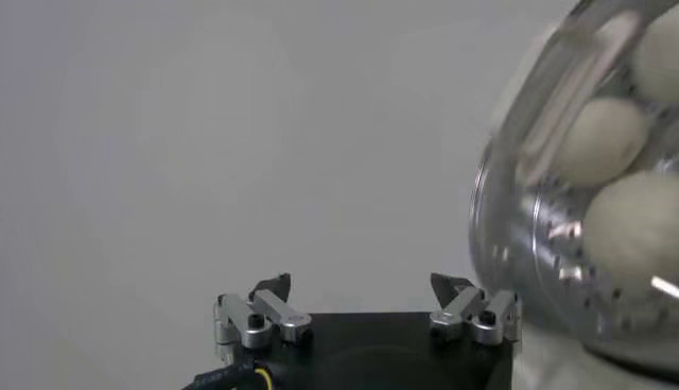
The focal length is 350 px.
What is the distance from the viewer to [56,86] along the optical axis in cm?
54.1

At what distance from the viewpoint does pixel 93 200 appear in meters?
0.569

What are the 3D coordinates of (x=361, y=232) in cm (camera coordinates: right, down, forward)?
(3.6, 5.3, 58.9)

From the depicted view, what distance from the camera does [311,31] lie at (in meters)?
0.536

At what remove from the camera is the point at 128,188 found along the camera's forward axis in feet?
1.867

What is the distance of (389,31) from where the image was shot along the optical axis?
53.6cm

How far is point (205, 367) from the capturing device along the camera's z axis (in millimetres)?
624

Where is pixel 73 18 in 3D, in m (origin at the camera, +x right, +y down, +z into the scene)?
(-0.404, -0.277, 0.527)

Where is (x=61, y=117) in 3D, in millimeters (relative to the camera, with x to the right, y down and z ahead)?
(-441, -132, 549)

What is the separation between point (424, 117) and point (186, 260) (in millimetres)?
462

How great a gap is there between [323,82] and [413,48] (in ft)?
0.490

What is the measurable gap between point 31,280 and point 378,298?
58.9 centimetres

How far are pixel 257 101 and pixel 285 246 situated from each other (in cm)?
24.1

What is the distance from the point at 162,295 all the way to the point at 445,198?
509 mm

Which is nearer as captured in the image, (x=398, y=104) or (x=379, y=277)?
(x=398, y=104)

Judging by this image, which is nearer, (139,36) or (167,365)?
(139,36)

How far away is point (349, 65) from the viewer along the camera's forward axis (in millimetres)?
544

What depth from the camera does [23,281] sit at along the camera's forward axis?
0.586 meters

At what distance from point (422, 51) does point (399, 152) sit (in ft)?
0.521

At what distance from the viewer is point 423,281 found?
23.50 inches

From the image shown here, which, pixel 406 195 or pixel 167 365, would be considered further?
pixel 167 365
